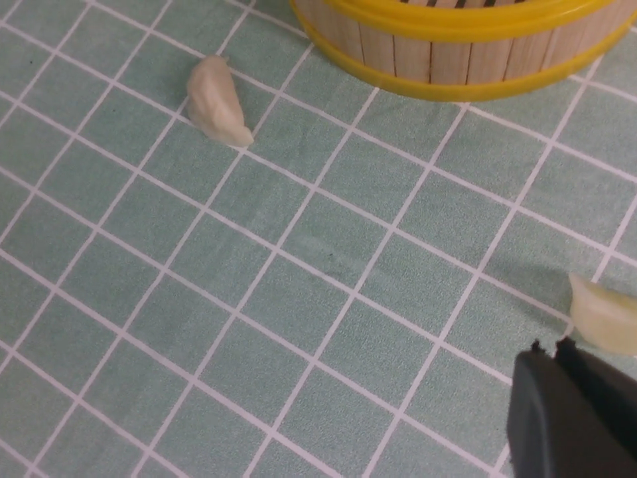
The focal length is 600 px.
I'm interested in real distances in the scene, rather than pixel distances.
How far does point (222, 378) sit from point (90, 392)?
70 mm

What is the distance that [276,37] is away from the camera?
0.357 metres

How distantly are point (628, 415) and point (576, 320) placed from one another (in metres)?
0.192

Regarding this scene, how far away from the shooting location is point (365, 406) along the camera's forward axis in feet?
0.946

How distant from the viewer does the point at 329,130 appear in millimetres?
334

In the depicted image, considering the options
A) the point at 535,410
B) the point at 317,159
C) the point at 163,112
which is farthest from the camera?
the point at 163,112

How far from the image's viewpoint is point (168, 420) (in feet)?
0.983

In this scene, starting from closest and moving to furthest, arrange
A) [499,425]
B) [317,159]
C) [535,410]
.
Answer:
1. [535,410]
2. [499,425]
3. [317,159]

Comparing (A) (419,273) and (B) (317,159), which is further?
(B) (317,159)

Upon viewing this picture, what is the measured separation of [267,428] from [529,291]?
0.471 ft

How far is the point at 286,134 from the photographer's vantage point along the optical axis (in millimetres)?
337

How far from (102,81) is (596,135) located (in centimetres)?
28.1

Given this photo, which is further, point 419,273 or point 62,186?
point 62,186

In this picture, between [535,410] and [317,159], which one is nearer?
[535,410]

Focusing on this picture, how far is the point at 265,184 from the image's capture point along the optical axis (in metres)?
0.331

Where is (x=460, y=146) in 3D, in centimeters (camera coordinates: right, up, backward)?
(7.5, 4.9, -32.1)

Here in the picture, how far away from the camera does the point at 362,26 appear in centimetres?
29.1

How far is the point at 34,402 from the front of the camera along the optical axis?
31.3 cm

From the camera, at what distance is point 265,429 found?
29.2cm

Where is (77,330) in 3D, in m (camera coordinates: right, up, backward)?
(-0.129, -0.049, -0.321)

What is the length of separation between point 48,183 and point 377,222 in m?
0.191

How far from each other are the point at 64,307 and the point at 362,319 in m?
0.162

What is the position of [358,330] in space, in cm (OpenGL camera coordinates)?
(2.0, -4.6, -30.0)
